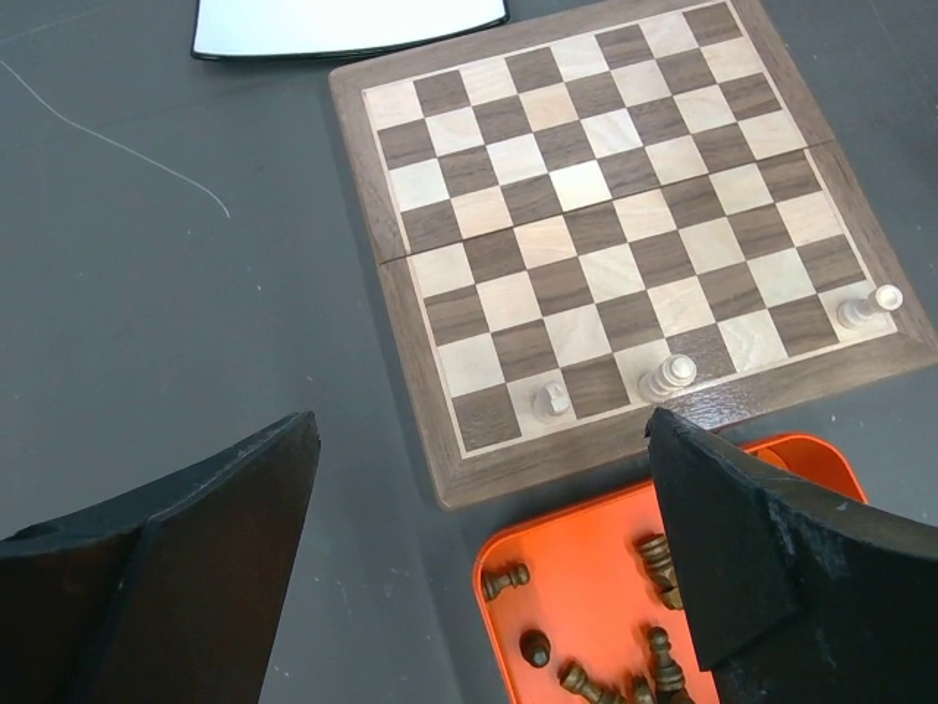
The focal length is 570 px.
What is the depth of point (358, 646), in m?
0.302
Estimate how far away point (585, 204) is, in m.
0.339
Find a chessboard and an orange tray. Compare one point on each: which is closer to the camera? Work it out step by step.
Chessboard: at (607, 189), depth ≈ 34.1 cm
Orange tray: at (591, 597), depth ≈ 30.3 cm
Comparison: 30.3 < 34.1
Closer to the camera: orange tray
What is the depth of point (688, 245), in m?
0.330
